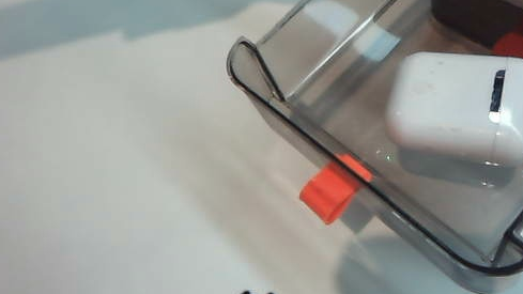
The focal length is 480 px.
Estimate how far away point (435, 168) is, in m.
0.251
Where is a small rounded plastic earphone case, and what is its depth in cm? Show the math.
Position in the image: (465, 112)
Opposite edges: (456, 159), (471, 54)
Span in pixels = √((471 - 456)² + (159 - 54)²) = 106 px
Actual span ≈ 4.2 cm
Depth = focal length · actual span / span in pixels = 480 · 4.2 / 106 = 19.0 cm
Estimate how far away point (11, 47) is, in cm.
38.0
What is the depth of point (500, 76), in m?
0.180
